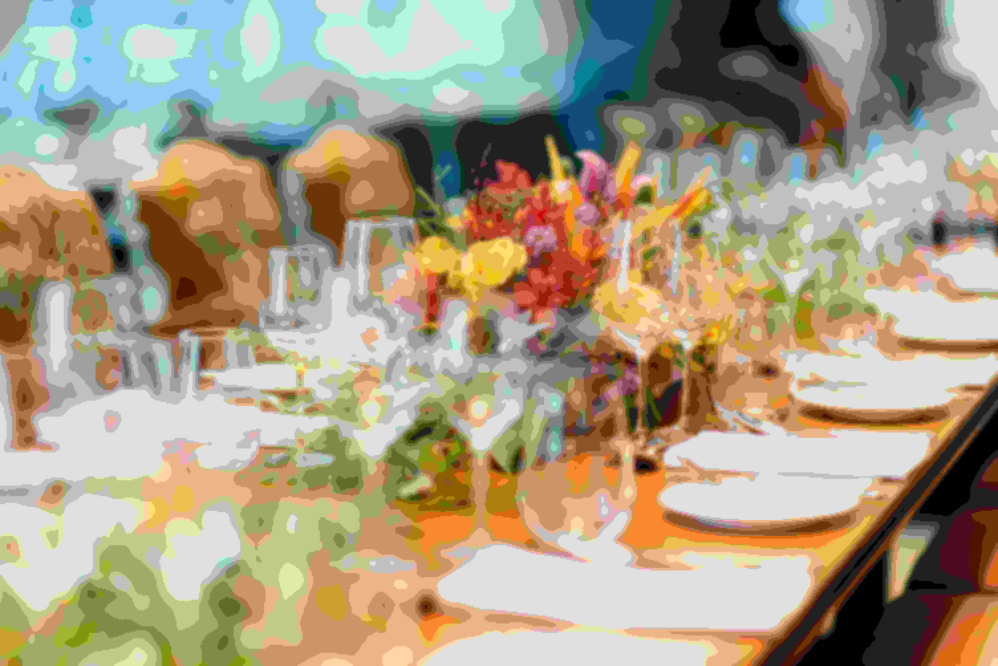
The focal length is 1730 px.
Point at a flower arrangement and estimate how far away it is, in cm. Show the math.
Location: (535, 237)
Edges: (421, 289), (699, 191)
Apparent size = √((699 - 421)² + (289 - 191)²) = 295 px
Physical size ≈ 29.6 cm
Depth = focal length × physical size / apparent size = 1730 × 29.6 / 295 = 173.6 cm
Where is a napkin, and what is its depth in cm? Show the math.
Location: (629, 590)
Edges: (440, 581), (802, 599)
Apparent size = √((802 - 440)² + (599 - 581)²) = 362 px
Physical size ≈ 27.0 cm
Depth = focal length × physical size / apparent size = 1730 × 27.0 / 362 = 129.0 cm
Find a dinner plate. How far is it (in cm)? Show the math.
Location: (765, 501)
Edges: (661, 505), (862, 494)
Apparent size = √((862 - 661)² + (505 - 494)²) = 201 px
Physical size ≈ 17.7 cm
Depth = focal length × physical size / apparent size = 1730 × 17.7 / 201 = 152.3 cm
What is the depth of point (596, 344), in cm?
173.0
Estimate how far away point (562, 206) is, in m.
1.765
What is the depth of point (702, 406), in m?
1.898
